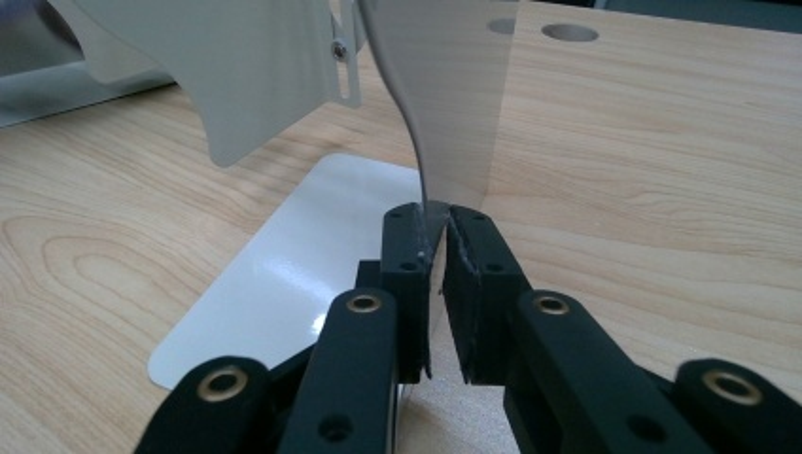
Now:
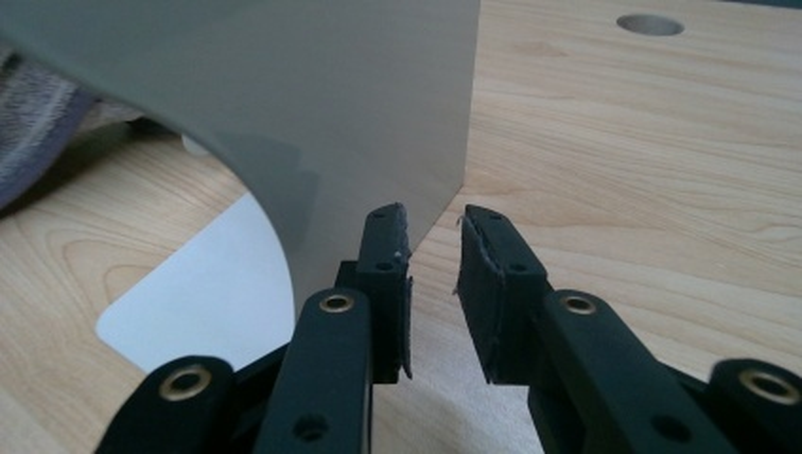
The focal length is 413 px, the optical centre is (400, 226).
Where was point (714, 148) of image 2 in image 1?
[607, 132]
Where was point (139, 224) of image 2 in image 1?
[82, 201]
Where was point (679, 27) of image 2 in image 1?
[595, 34]
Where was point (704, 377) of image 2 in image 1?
hidden
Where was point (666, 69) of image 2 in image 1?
[578, 69]
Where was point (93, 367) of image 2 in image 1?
[31, 320]
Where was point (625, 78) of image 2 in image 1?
[541, 76]
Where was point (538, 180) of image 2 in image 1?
hidden
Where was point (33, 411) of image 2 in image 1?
out of view
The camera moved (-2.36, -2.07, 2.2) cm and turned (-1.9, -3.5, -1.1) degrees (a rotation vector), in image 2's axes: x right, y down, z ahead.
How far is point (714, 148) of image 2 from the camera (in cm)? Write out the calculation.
In image 1: (607, 132)
Lens distortion: small
With the camera's turn undone = (607, 132) rotated by (1.9, 3.5, 1.1) degrees = (643, 118)
Shift in x = 643 - 714 = -71 px
Pixels from centre = 643 - 400 = 243 px
Depth = (focal length * move right - pixels from centre * move ahead) / shift = (413 * (-2.36) - 243 * 2.2) / (-71) = (-974.68 - 534.6) / (-71) = -1509.28 / (-71) = 21.3 cm
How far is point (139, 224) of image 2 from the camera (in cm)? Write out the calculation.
In image 1: (82, 201)
Lens distortion: small
With the camera's turn undone = (82, 201) rotated by (1.9, 3.5, 1.1) degrees = (120, 183)
Shift in y = 183 - 224 = -41 px
Pixels from centre = 183 - 226 = -43 px
Depth = (focal length * move down - pixels from centre * move ahead) / shift = (413 * (-2.07) - (-43) * 2.2) / (-41) = (-854.91 - (-94.6)) / (-41) = -760.31 / (-41) = 18.5 cm
